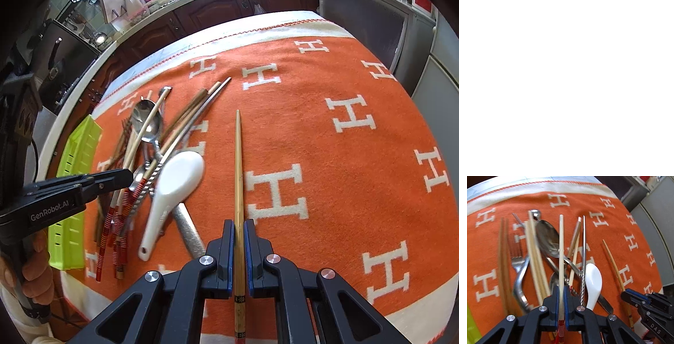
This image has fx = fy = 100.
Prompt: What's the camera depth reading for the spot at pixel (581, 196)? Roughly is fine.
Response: about 26 centimetres

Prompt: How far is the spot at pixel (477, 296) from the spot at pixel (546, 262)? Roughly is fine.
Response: about 13 centimetres

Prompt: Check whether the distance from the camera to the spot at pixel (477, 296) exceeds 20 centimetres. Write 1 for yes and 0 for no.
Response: 0

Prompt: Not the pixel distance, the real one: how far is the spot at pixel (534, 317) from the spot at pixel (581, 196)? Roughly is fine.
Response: about 30 centimetres

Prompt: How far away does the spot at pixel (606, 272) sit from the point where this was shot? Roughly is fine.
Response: about 19 centimetres

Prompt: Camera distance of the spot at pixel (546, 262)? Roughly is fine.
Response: about 16 centimetres

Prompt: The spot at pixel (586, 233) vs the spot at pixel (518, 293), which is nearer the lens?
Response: the spot at pixel (518, 293)

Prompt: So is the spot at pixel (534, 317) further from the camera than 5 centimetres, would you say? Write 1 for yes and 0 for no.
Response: 1

